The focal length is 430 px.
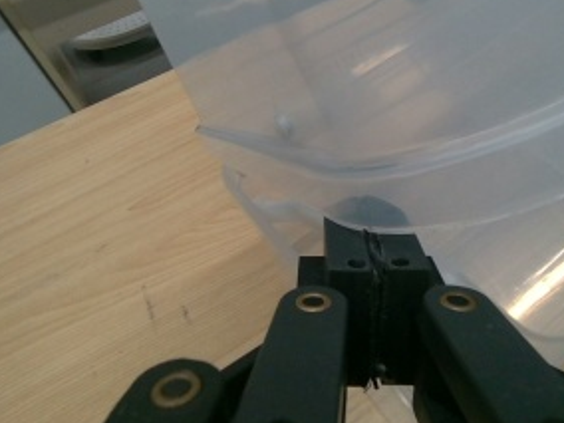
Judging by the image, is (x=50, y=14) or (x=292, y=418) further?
(x=50, y=14)

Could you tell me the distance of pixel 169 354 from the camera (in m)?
0.271

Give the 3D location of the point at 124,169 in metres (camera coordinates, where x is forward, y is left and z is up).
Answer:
(0.396, 0.140, 0.037)

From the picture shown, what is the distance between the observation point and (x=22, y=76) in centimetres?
127.8

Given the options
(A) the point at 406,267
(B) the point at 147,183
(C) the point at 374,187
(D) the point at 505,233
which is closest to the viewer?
(A) the point at 406,267

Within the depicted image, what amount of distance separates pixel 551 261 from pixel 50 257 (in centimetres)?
35.5

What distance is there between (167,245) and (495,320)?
0.946 feet

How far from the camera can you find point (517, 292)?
243mm

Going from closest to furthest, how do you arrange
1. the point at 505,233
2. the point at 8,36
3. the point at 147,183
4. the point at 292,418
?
the point at 292,418 → the point at 505,233 → the point at 147,183 → the point at 8,36

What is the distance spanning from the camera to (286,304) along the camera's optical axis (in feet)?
0.241

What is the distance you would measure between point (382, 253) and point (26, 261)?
342 mm

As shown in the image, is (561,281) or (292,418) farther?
(561,281)

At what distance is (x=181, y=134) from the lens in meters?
0.411

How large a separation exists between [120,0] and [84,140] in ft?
3.478

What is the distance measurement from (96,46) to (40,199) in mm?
1642

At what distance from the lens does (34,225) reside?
37.4cm

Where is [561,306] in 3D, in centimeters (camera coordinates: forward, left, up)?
(23.4, -16.0, -5.5)

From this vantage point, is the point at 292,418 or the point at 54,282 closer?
the point at 292,418

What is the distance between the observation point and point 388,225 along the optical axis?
4.70 inches

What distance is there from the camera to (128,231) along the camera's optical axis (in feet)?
1.136

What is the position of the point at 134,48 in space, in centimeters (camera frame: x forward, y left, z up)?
(185.9, 62.0, 68.8)

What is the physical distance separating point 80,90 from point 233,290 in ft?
5.213

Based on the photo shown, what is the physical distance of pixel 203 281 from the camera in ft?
0.985
